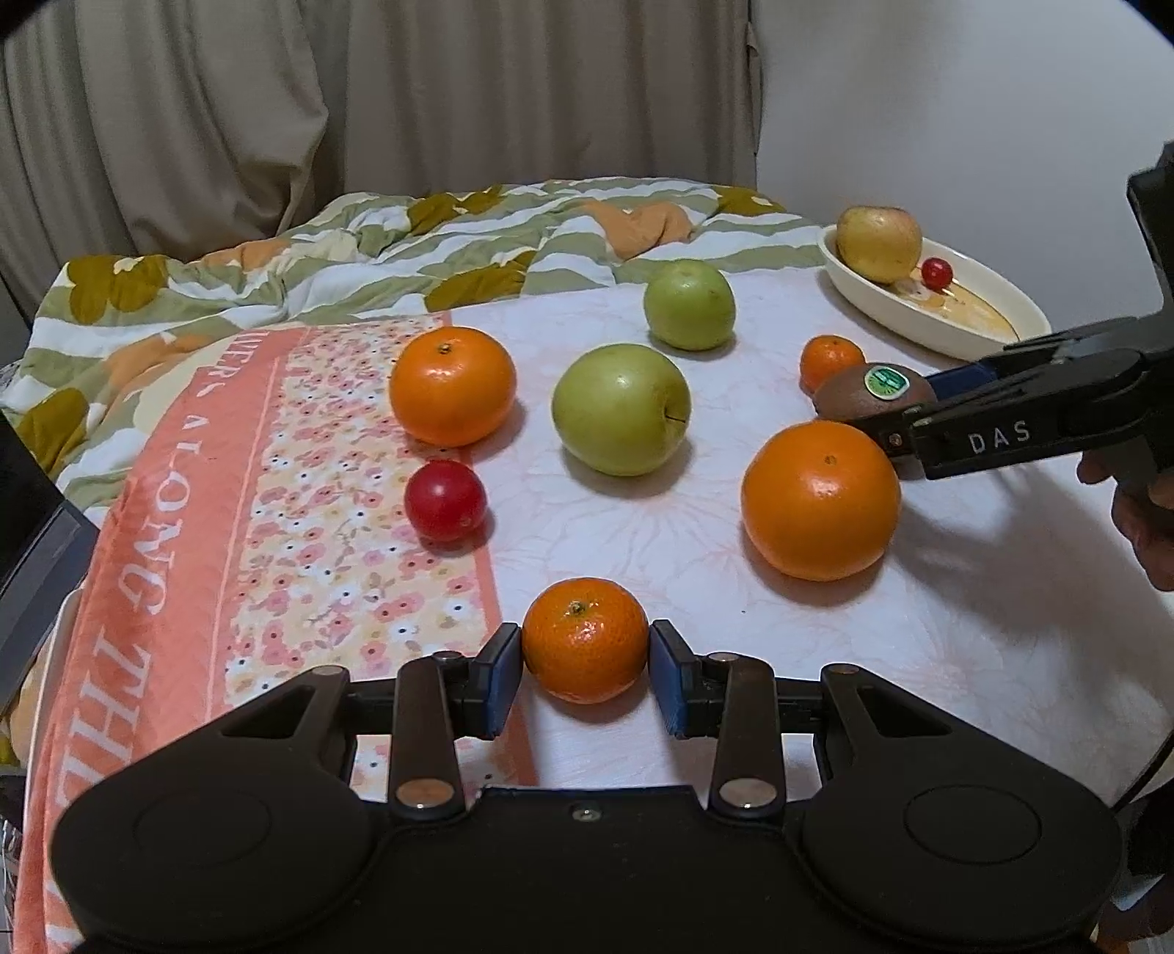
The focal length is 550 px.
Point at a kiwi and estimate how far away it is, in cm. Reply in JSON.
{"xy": [872, 393], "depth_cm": 21.0}
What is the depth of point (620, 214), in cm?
88.0
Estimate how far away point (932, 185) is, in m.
0.756
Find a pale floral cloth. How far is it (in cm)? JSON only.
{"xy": [953, 624], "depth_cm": 17.4}
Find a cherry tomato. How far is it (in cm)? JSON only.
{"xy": [445, 501], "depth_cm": 19.5}
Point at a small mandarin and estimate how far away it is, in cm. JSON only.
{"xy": [584, 639], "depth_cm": 13.9}
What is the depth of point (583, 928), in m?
0.041
